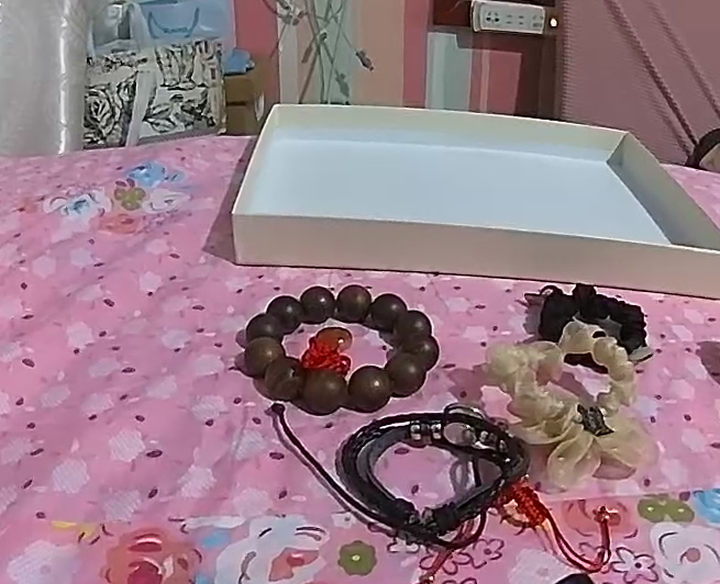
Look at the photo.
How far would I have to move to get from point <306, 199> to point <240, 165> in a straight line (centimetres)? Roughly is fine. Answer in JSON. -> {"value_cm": 9}
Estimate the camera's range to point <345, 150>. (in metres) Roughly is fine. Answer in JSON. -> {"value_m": 0.59}
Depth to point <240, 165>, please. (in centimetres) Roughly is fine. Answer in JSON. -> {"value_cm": 55}
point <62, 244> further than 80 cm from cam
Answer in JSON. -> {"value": false}
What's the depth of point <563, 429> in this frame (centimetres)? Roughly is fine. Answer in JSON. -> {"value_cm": 27}
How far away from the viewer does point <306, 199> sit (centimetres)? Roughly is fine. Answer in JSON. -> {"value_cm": 50}
